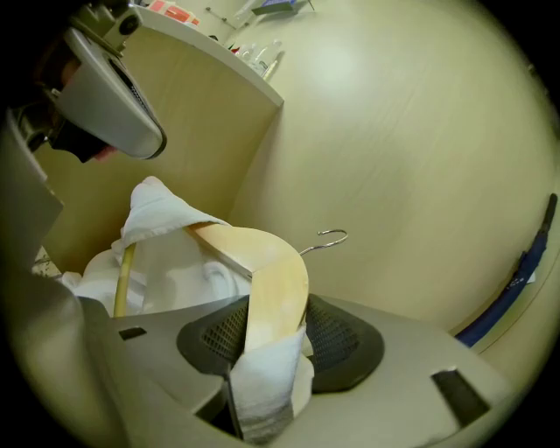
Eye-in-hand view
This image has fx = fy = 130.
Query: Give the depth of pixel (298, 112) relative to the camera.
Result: 29.2 centimetres
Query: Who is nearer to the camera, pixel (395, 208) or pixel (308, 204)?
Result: pixel (395, 208)
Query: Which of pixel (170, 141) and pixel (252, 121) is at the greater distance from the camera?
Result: pixel (252, 121)
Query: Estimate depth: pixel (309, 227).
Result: 33.8 centimetres
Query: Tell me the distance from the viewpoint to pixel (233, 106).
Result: 23.1 centimetres
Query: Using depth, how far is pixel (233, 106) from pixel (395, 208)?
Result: 42.7 centimetres
